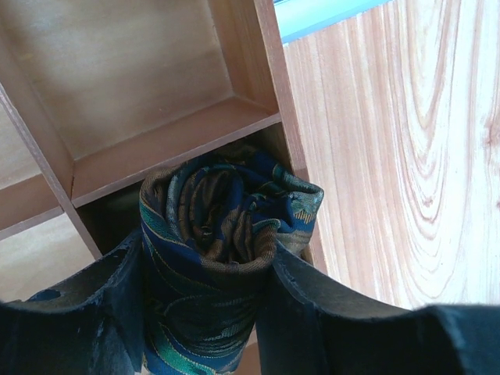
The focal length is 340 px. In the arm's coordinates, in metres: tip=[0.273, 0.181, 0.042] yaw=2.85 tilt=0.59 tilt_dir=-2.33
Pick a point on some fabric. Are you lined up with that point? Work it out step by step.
Fabric: at (227, 208)
Where the gripper would land: (202, 230)
Error right in the image ≈ 0.002 m
Error up in the image ≈ 0.020 m
Image right, in the arm's axes = (cos(yaw), sin(yaw)) = (cos(2.85), sin(2.85)) = (-0.958, 0.287)
Image up, in the arm's axes = (-sin(yaw), cos(yaw)) = (-0.287, -0.958)
Move = error right · image right + error up · image up = 0.002 · (-0.958, 0.287) + 0.020 · (-0.287, -0.958) = (-0.008, -0.019) m
Goal = tip + move = (0.273, 0.181) + (-0.008, -0.019) = (0.265, 0.162) m
Length of the move = √((-0.008)² + (-0.019)²) = 0.021 m
Lined up (within 0.02 m)? 0.021 ≥ 0.02, so no
